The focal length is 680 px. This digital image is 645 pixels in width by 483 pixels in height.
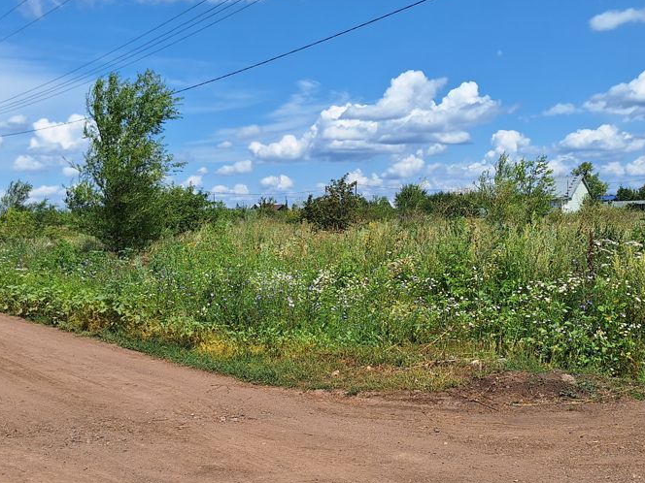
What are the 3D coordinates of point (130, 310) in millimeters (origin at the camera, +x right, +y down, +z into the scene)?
(-3202, 1162, 11445)

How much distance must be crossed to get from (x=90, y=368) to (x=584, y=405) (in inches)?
243

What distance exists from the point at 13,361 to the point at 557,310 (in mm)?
7522

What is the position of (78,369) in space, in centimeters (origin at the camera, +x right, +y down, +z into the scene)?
(-323, 169, 908)

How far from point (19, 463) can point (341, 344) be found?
4713mm

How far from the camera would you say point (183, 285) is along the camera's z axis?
38.1 ft

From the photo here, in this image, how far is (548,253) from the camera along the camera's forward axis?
10.5 m

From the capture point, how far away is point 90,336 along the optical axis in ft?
38.3

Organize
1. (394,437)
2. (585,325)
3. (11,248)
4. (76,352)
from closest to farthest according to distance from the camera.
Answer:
(394,437) → (585,325) → (76,352) → (11,248)

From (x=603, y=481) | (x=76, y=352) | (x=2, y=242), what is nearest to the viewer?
(x=603, y=481)

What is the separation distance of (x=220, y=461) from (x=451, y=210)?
1719cm

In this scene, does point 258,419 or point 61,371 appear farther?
point 61,371

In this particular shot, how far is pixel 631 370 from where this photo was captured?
803 cm

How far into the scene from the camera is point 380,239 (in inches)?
585

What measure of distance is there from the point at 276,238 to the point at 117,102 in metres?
8.95

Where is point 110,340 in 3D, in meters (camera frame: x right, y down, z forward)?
(-3.44, 1.62, 11.12)

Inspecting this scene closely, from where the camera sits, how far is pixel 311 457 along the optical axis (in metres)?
5.46

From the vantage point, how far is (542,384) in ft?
23.7

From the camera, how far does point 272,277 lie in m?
11.3

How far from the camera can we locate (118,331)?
37.5 ft

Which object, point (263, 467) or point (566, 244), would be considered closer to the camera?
point (263, 467)

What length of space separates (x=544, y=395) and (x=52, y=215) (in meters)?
41.0
